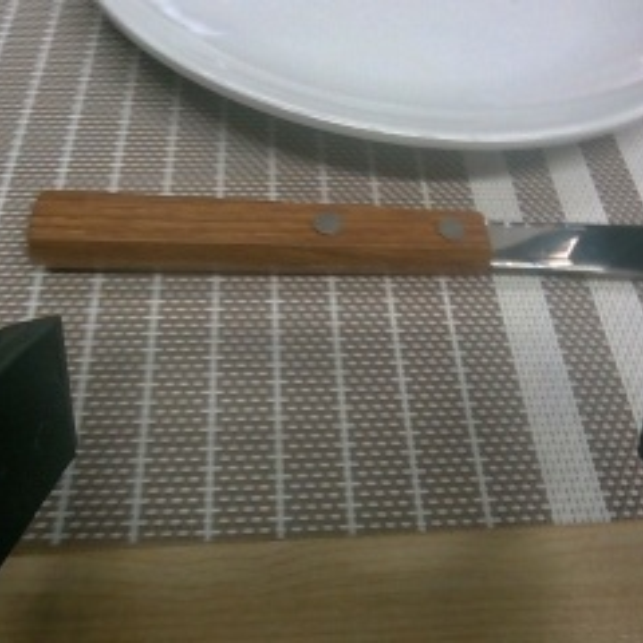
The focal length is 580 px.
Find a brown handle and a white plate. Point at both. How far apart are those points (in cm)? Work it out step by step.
Brown handle: at (100, 231), depth ≈ 11.8 cm
White plate: at (470, 73), depth ≈ 16.6 cm
Gap in the image plane ≈ 10.3 cm
Depth gap = 16.6 − 11.8 = 4.8 cm
Total distance = √(gap in the image plane² + depth gap²) = √(10.3² + 4.8²) = 11.4 cm
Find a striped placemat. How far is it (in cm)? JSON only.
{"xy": [304, 405], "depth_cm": 11.5}
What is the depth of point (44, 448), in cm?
7.7
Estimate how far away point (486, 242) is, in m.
0.13
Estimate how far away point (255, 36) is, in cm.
16.7
